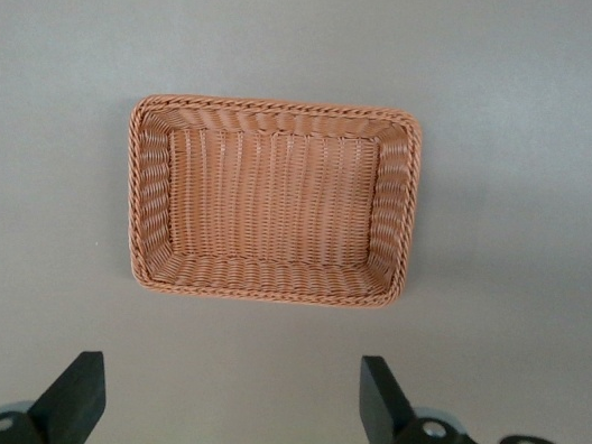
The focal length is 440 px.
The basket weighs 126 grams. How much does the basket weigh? The basket weighs 126 grams.
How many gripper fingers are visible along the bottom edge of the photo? There are two gripper fingers visible.
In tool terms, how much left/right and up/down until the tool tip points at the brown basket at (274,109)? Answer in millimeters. 26 right and 156 up
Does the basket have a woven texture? Yes, it is woven.
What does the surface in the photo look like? It is a plain, smooth grey surface.
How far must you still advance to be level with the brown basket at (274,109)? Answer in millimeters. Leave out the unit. 358
